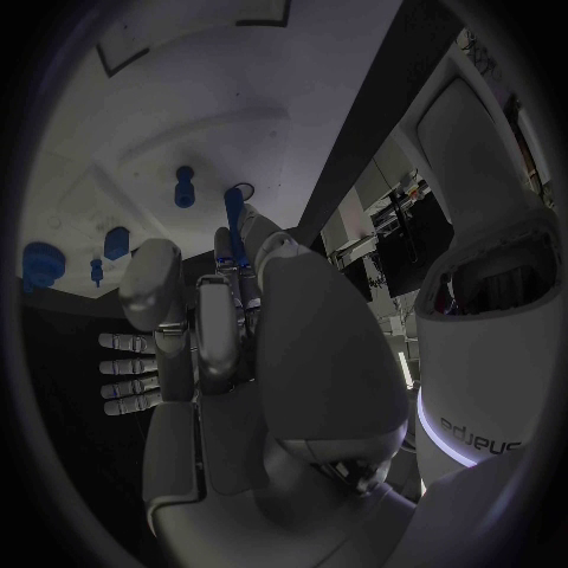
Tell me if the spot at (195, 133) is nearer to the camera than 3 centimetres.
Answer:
no
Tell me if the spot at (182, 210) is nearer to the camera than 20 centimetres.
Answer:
yes
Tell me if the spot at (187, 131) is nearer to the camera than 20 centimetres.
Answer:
yes
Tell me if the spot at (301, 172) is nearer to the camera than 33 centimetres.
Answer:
yes
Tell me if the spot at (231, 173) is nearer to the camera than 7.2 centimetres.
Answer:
no
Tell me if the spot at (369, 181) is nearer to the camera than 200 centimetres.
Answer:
yes
